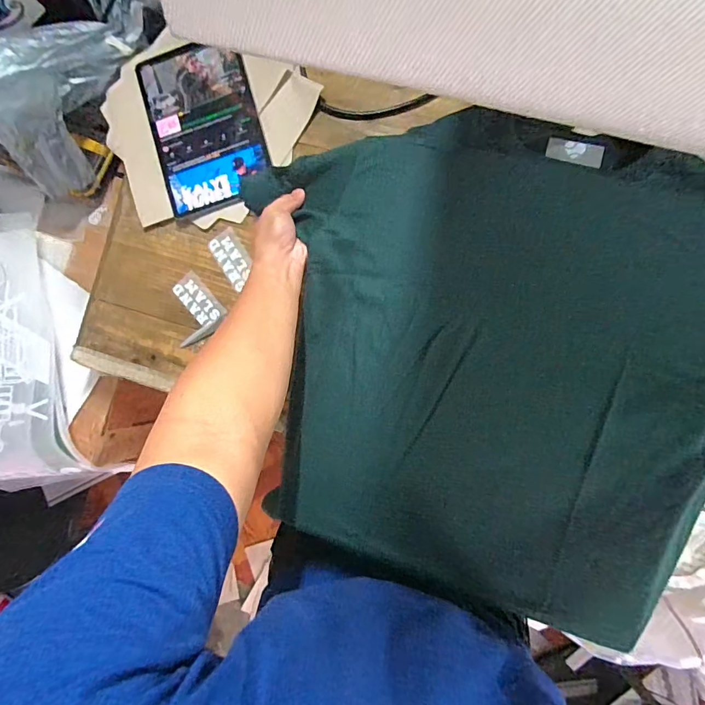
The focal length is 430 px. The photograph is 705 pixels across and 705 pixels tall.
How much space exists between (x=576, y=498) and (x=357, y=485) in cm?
22.7

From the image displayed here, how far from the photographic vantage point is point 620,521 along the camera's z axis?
0.43 metres

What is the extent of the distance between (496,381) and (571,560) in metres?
0.20

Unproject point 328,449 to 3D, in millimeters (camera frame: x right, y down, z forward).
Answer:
(-27, 107, 476)

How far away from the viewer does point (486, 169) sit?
18.01 inches

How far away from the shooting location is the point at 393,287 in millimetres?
472

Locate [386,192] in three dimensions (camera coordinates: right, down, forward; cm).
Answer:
(3.9, -18.2, 49.0)

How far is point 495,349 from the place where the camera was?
0.46 m

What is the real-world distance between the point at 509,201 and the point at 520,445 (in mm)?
259

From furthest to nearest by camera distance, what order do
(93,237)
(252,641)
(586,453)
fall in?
(93,237) > (586,453) > (252,641)

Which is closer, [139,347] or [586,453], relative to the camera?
[586,453]

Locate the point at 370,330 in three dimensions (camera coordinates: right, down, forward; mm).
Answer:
(20, -24, 476)

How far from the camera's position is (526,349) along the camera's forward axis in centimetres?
45.8

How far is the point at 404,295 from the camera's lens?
18.49 inches

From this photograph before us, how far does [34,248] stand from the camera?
0.74 meters

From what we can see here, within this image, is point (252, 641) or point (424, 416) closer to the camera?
point (252, 641)

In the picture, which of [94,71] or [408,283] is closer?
[408,283]

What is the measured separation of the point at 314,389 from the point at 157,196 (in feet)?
1.32

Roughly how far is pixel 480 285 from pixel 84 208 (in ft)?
2.31

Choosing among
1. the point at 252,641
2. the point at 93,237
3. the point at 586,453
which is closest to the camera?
the point at 252,641

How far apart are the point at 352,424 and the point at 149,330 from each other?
38.0cm

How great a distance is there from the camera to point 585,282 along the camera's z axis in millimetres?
448

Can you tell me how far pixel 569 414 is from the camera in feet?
1.48
